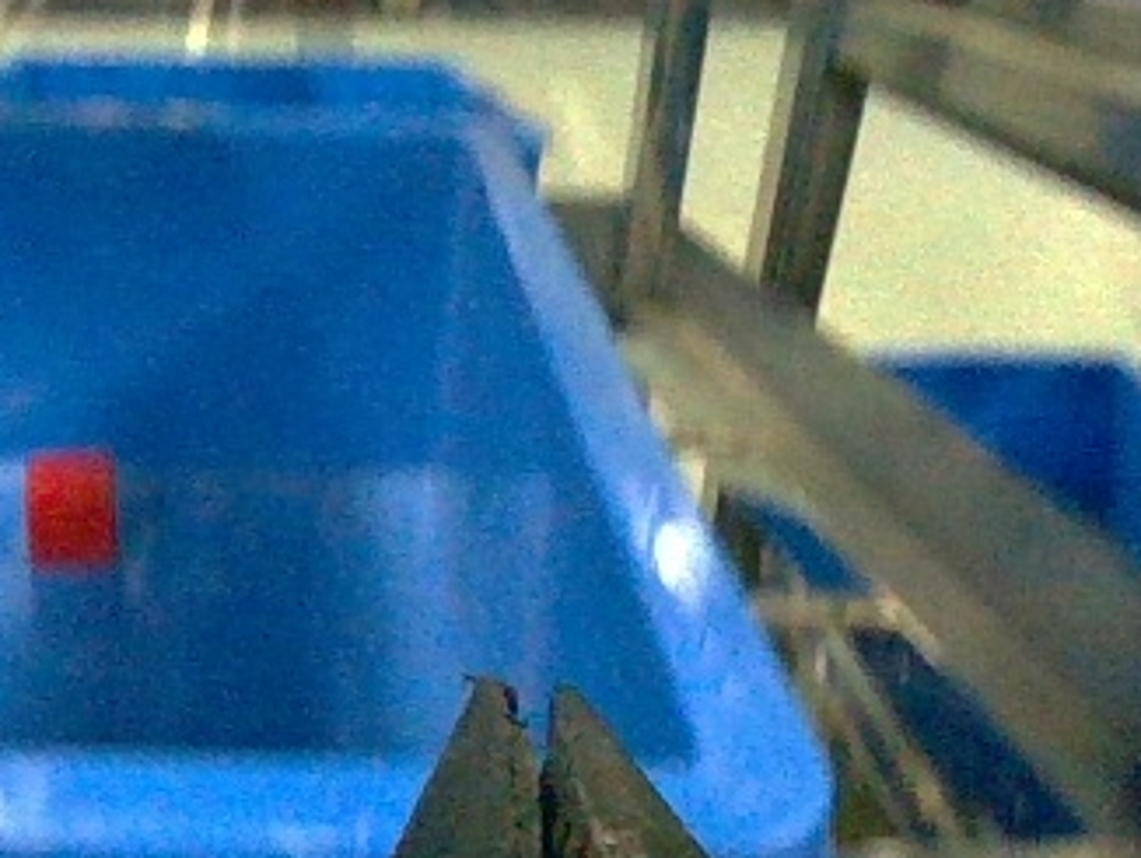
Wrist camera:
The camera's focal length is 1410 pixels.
Question: gripper aperture needed for the block (inches)?
Answer: Approximately 1.4 inches.

Question: From where this photo was taken, how far away is the block (inches)?
Answer: Approximately 22.1 inches.

